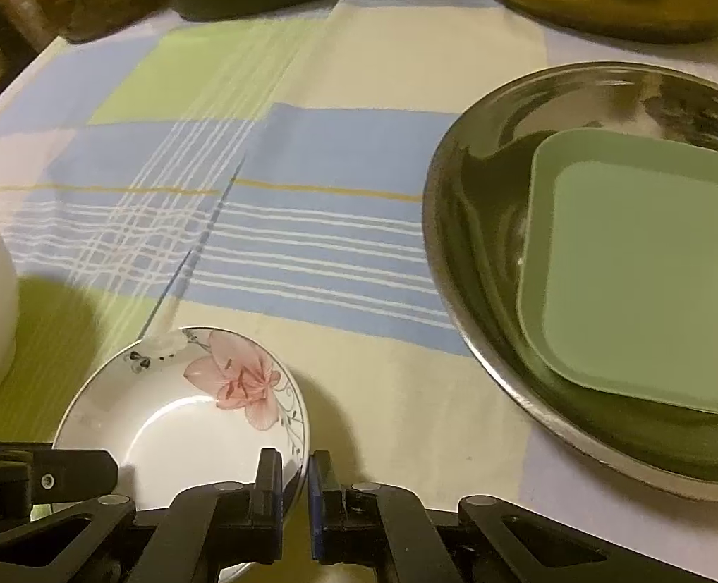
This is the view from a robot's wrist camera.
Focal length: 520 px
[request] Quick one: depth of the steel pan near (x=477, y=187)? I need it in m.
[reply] 0.208 m.
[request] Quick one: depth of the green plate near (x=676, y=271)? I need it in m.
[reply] 0.192 m.
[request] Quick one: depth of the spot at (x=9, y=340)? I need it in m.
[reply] 0.215 m.
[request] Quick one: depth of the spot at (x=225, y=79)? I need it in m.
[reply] 0.362 m.
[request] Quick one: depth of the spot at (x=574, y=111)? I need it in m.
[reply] 0.227 m.
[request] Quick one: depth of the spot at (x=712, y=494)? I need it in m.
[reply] 0.116 m.
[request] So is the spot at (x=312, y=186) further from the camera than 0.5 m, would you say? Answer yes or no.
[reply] No.
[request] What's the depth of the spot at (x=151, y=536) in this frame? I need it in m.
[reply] 0.078 m.
